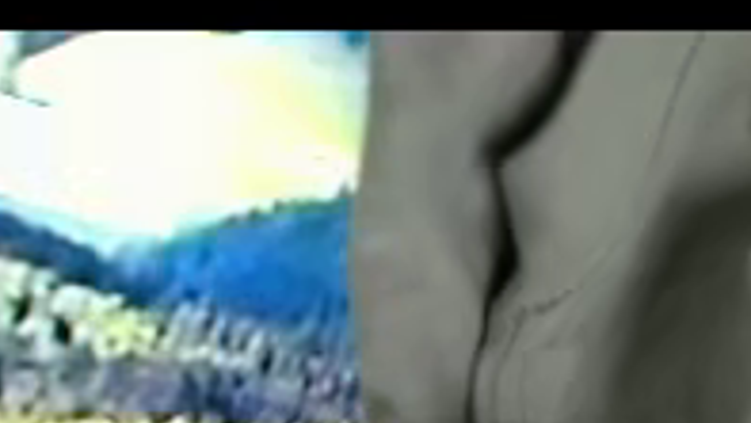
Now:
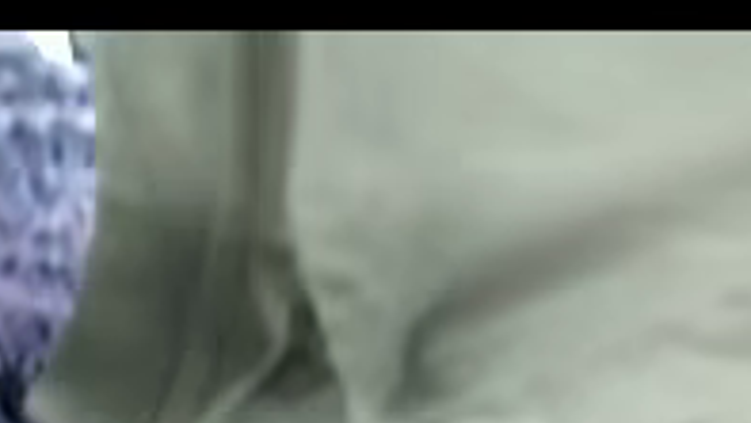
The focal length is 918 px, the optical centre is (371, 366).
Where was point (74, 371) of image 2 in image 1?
moved
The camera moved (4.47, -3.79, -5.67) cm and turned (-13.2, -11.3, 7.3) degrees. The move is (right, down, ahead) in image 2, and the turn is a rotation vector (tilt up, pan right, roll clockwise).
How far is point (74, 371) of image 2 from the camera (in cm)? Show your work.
Same point in image 1: it moved, so can't triangulate
Depth ≈ 21.8 cm
